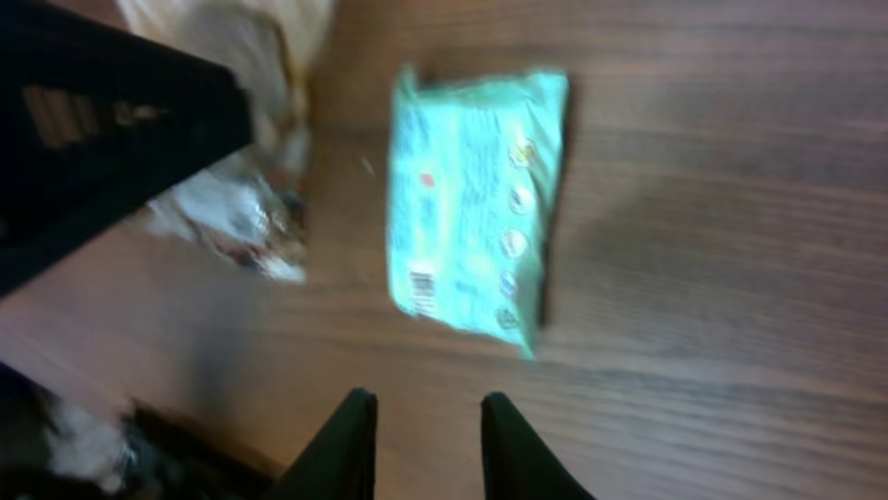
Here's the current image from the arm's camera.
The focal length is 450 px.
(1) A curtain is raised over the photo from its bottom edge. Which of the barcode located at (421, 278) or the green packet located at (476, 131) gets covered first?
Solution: the barcode
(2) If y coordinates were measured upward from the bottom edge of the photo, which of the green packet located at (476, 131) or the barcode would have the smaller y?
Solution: the barcode
